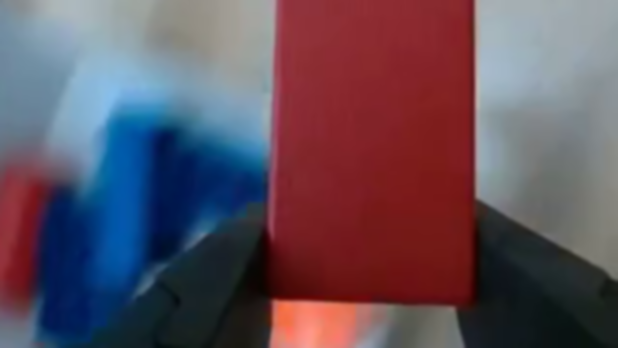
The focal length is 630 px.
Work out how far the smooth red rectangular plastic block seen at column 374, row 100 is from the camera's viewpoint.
~8.7 centimetres
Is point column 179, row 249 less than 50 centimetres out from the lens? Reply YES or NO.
YES
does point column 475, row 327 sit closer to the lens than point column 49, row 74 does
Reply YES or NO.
YES
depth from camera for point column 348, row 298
~8.6 centimetres
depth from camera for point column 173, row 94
~27.2 centimetres
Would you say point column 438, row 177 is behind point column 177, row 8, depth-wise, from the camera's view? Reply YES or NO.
NO
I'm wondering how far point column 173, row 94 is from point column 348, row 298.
~20.3 centimetres
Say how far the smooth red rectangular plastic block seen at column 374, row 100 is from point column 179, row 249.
~16.1 centimetres
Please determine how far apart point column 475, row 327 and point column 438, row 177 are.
~2.4 centimetres
